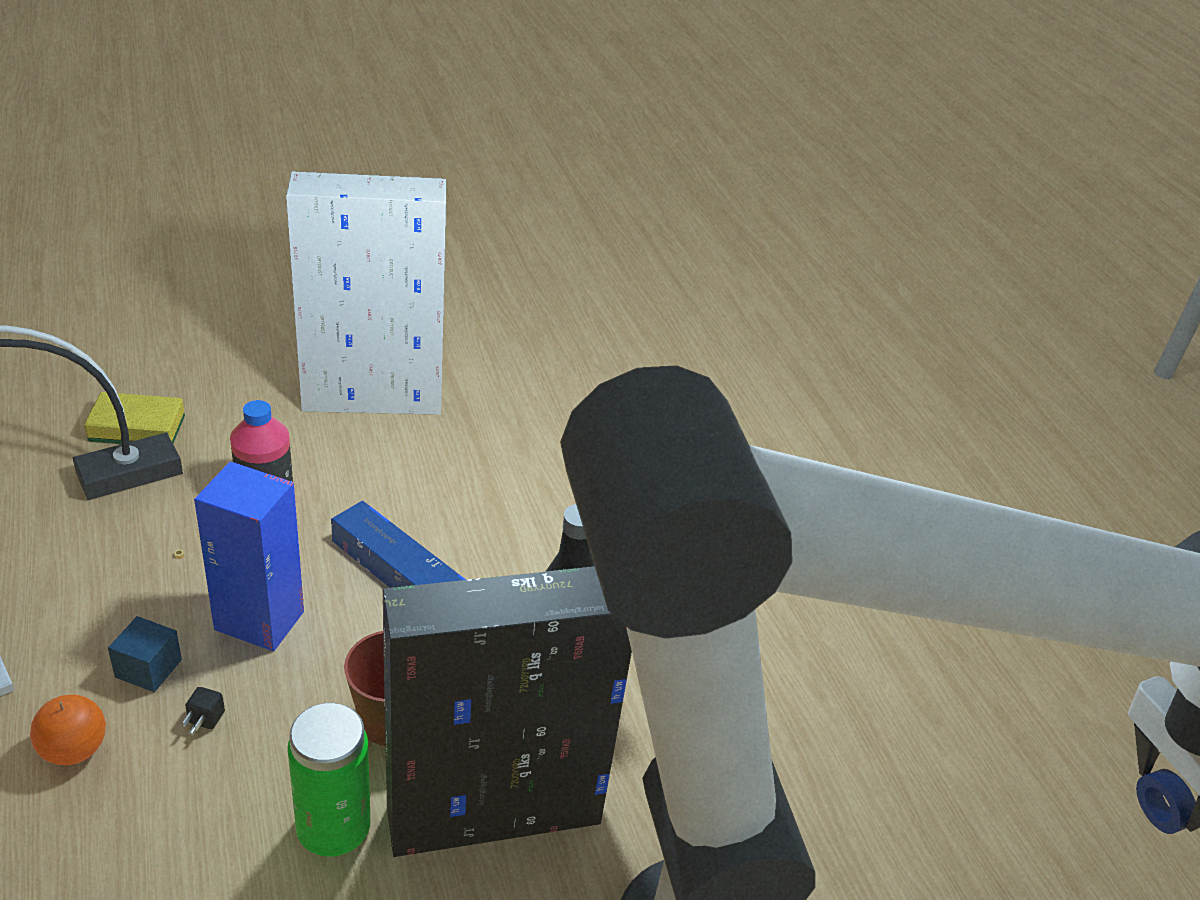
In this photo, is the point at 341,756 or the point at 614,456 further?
the point at 341,756

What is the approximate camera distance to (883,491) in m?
0.724

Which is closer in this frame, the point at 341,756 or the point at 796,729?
the point at 341,756

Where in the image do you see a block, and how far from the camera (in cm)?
[145,653], 118.3 cm

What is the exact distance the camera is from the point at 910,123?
244.8 centimetres

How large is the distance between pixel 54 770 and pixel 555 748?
1.568 feet

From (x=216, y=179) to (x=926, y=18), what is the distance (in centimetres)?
180.5

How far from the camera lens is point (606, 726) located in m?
1.042

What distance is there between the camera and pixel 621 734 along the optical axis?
122.4 cm

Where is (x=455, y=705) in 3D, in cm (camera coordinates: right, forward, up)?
(-11.6, 97.3, -20.5)

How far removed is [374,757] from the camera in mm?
1173

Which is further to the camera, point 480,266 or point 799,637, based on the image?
point 480,266

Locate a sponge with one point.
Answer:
(138,416)

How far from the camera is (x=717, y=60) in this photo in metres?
2.597

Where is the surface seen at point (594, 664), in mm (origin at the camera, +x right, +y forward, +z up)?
(-4, 982, -174)

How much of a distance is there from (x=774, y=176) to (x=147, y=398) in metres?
1.206

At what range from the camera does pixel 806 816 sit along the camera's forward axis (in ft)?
3.845

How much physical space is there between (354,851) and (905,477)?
85.5 centimetres

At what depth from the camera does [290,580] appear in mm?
1245
